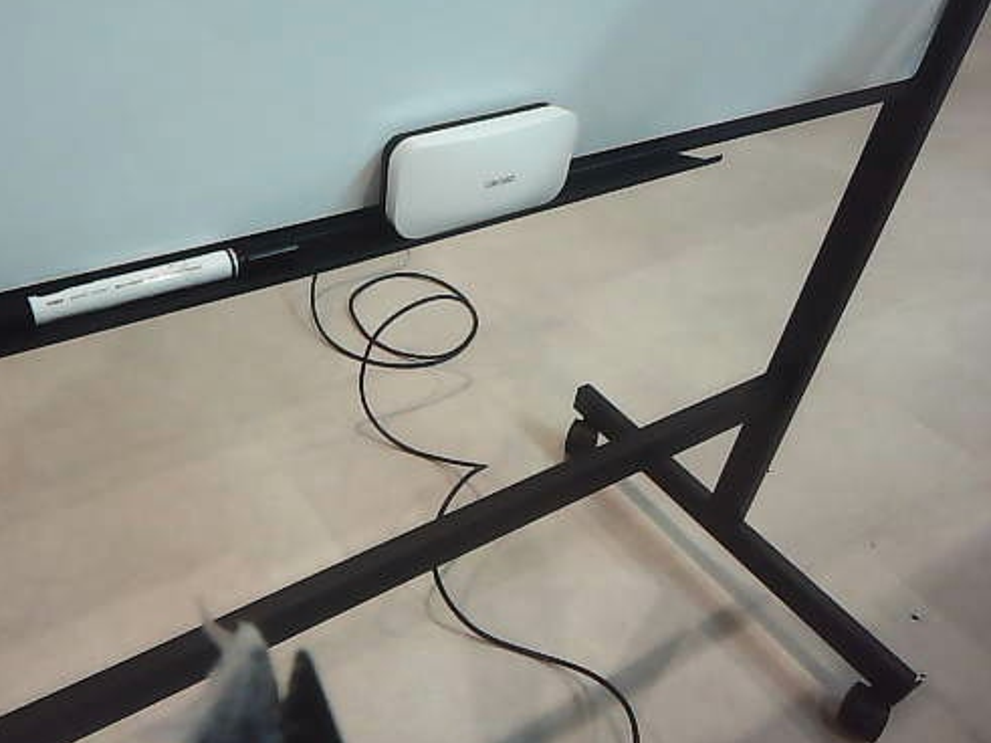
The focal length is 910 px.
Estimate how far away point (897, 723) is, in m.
1.038
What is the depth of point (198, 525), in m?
1.215
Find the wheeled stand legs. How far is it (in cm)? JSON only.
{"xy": [749, 540], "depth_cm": 110.3}
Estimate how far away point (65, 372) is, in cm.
144.2
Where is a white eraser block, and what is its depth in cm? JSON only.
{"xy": [479, 170], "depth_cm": 53.3}
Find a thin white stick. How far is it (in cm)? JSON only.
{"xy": [132, 283], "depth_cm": 47.0}
